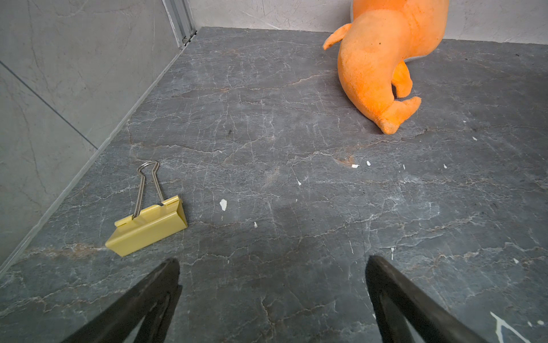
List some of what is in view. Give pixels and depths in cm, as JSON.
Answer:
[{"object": "orange toy", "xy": [382, 65], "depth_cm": 20.6}, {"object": "yellow clip", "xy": [148, 228], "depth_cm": 14.6}]

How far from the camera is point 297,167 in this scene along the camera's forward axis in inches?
7.51

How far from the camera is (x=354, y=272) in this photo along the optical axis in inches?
5.49

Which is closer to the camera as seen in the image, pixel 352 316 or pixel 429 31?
pixel 352 316

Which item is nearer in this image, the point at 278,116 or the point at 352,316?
the point at 352,316

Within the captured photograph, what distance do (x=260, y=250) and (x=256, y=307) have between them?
34 mm

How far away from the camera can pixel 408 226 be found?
156 mm

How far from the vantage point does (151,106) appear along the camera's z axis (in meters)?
0.252

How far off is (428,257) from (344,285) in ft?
0.225

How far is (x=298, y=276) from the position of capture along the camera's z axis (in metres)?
0.139

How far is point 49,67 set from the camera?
21.4cm

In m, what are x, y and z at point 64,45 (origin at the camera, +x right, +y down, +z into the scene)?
(-0.248, -0.131, 0.226)

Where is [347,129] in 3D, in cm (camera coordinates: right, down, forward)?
(8.4, -3.6, 21.7)

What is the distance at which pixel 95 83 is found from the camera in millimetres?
263

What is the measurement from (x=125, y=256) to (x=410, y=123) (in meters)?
0.304

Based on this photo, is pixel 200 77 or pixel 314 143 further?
pixel 200 77

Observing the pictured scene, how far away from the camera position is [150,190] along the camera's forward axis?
0.181 meters

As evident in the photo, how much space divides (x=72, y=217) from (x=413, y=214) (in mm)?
296
